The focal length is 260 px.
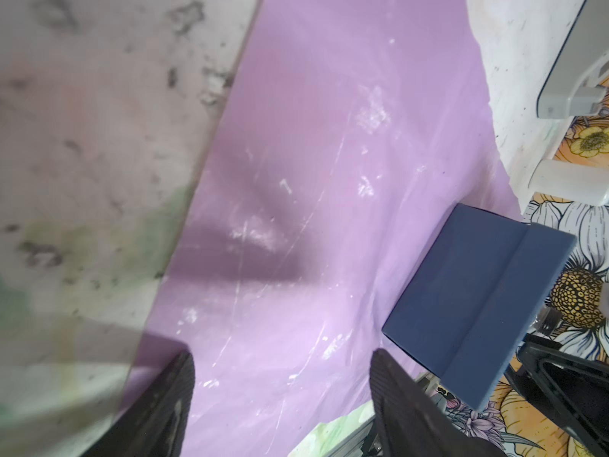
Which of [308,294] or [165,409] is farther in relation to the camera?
[308,294]

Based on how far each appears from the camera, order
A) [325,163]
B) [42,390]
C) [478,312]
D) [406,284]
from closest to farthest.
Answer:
1. [42,390]
2. [325,163]
3. [478,312]
4. [406,284]

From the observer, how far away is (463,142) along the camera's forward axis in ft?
0.628

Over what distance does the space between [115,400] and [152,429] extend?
0.026 meters

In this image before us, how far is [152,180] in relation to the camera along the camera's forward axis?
0.063 metres

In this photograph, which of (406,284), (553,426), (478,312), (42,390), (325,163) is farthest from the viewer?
(553,426)

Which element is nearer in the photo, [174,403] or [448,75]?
[174,403]

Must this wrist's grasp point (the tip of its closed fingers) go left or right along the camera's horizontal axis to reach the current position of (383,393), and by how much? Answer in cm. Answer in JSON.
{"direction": "right", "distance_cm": 3.4}

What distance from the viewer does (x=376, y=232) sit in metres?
0.146

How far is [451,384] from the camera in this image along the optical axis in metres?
0.192

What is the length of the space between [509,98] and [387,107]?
19.1 centimetres

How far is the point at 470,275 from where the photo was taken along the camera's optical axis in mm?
214

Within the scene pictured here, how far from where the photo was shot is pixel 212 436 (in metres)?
0.121

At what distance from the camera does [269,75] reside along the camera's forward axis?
72mm

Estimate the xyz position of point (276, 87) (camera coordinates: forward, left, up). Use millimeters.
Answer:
(75, 9, 39)

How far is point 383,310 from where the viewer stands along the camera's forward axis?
0.706 ft

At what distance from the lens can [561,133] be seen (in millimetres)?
489

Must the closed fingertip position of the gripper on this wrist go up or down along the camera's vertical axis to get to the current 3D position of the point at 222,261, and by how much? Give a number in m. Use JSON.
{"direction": "up", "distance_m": 0.037}

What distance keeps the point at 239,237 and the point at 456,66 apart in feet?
0.457

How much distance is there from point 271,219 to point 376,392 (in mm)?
68

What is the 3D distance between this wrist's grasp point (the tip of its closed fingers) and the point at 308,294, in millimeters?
39

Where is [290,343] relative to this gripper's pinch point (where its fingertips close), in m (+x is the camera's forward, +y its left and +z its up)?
(0.038, -0.001, -0.007)

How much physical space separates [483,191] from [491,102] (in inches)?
3.97

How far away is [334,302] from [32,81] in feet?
0.458

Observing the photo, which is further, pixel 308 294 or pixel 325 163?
pixel 308 294

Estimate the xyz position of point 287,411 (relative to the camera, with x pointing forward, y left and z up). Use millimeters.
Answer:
(160, 11, -105)

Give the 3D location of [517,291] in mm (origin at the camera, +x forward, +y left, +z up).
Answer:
(196, -149, -41)
